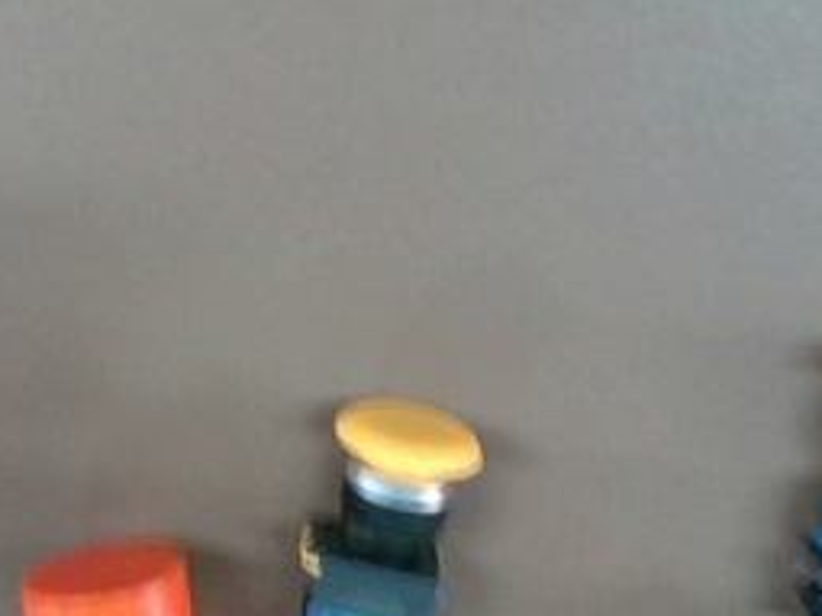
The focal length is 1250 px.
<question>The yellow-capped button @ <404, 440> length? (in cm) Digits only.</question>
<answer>3.8</answer>
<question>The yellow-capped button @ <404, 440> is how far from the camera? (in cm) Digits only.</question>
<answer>32.6</answer>
